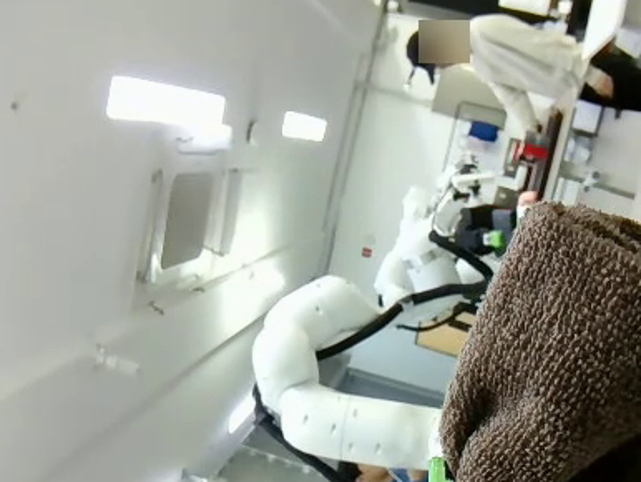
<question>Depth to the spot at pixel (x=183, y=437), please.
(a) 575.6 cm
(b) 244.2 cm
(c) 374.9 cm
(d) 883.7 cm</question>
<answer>(c)</answer>
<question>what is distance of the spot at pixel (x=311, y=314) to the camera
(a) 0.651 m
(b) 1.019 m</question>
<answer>(b)</answer>
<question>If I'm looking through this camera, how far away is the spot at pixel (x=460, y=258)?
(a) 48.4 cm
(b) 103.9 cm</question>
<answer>(b)</answer>
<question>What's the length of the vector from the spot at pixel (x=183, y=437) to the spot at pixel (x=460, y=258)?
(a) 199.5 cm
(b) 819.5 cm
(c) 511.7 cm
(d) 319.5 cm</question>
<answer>(d)</answer>
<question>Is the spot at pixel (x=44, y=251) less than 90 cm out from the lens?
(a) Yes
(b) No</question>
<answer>(b)</answer>
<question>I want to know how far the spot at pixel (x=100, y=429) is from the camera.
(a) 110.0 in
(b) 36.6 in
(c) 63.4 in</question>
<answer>(a)</answer>
